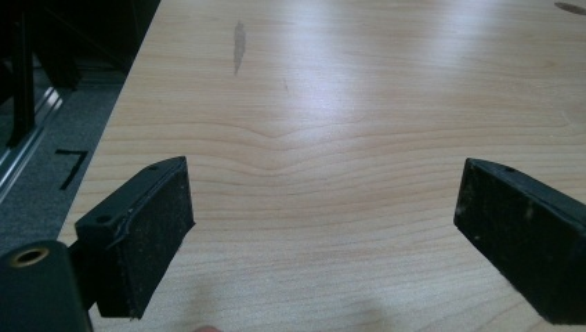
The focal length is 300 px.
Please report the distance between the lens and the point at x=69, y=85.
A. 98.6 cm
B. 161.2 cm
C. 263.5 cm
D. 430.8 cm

A

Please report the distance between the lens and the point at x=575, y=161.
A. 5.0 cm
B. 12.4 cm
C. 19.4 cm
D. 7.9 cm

C

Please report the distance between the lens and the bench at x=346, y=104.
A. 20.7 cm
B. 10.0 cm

A

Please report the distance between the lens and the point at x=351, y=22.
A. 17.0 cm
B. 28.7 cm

B

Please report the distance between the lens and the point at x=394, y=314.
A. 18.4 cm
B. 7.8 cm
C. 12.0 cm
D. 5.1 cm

C

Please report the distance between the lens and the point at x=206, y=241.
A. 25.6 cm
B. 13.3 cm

B

